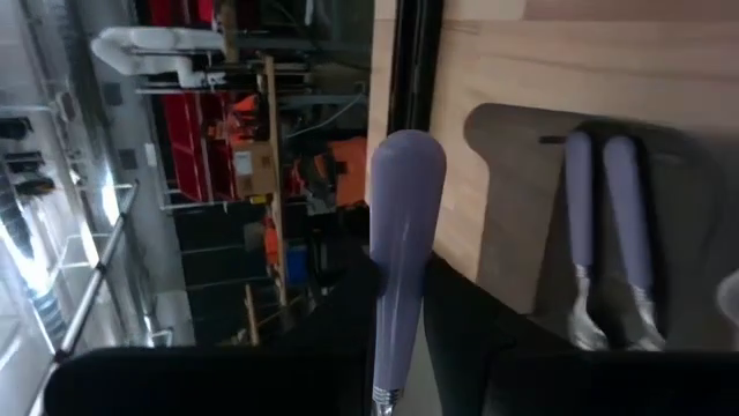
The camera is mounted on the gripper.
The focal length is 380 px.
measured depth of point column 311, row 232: 2.8 m
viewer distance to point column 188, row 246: 4.1 m
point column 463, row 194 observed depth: 0.4 m
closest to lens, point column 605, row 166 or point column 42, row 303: point column 605, row 166
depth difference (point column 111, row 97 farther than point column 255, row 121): 1.2 m
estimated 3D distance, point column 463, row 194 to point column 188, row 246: 4.3 m
